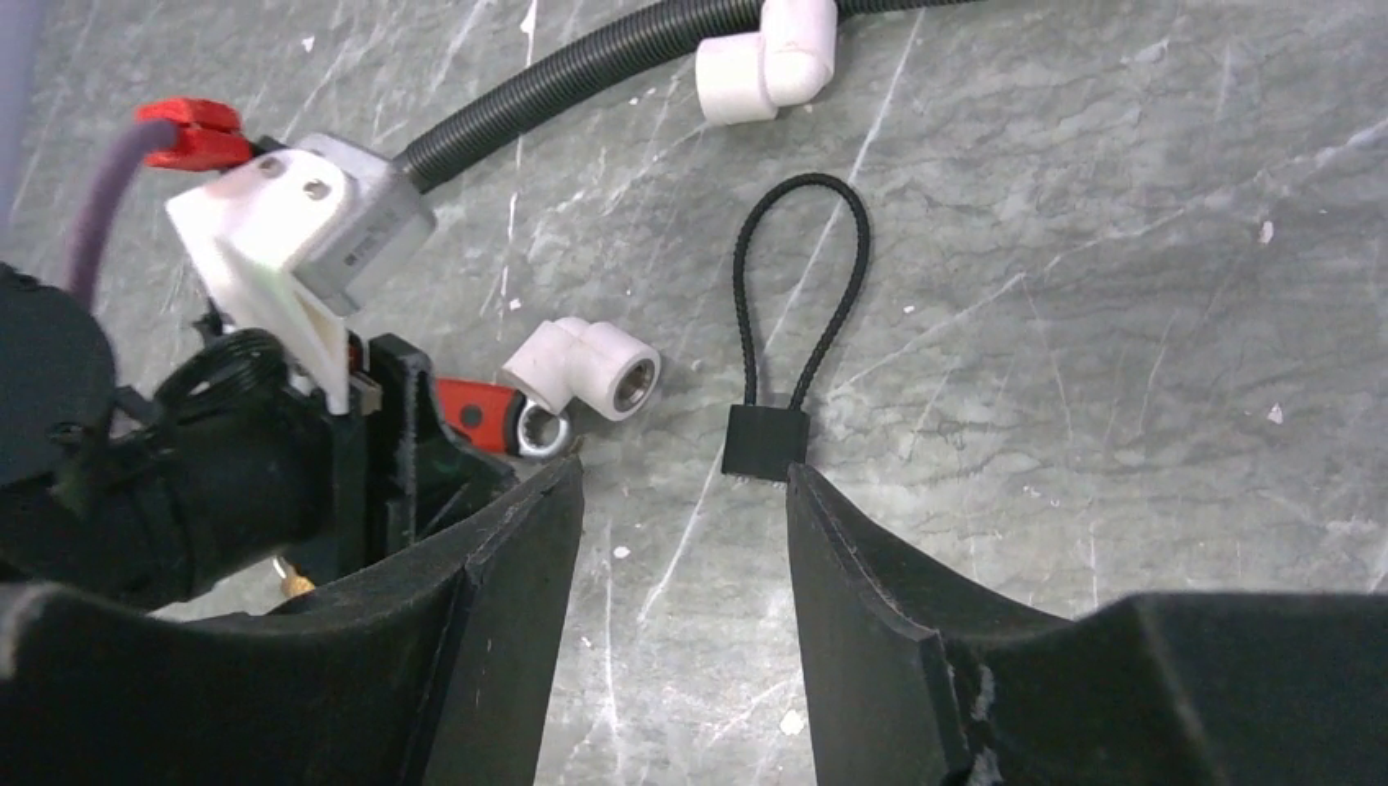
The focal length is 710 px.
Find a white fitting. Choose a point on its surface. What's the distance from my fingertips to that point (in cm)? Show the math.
Where the fingertips would meet: at (679, 479), depth ~ 14.9 cm
White fitting: at (580, 361), depth ~ 31.5 cm
Ahead = object depth - fingertip depth = 31.5 - 14.9 = 16.6 cm
Right of the fingertips ~ -5.0 cm
Down from the fingertips ~ -3.1 cm
Distance = sqrt(ahead**2 + right**2 + down**2) = sqrt(16.6**2 + (-5.0)**2 + (-3.1)**2) = 17.6 cm
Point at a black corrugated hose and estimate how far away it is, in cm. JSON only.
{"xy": [657, 33], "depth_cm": 34.2}
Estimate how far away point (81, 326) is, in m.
0.155
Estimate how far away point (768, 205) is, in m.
0.328
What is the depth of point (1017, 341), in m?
0.284
